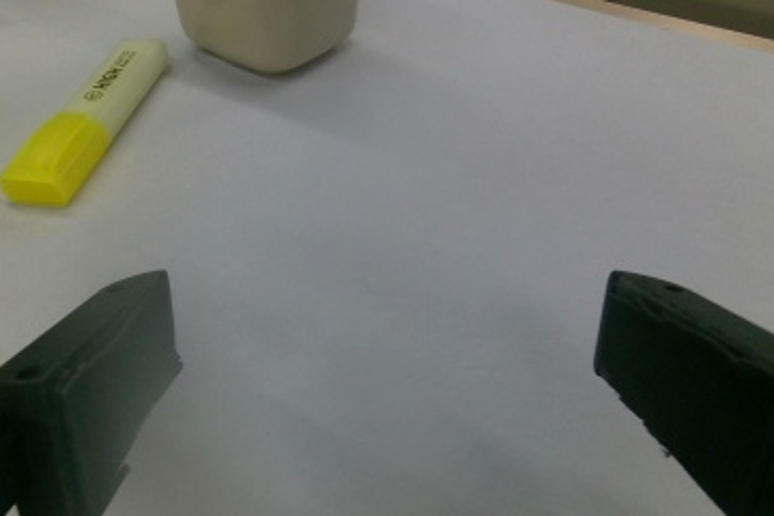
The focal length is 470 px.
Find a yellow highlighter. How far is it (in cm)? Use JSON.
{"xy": [50, 166], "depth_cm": 16.7}
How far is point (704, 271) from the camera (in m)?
0.167
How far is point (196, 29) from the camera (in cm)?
24.7
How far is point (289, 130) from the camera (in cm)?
21.4
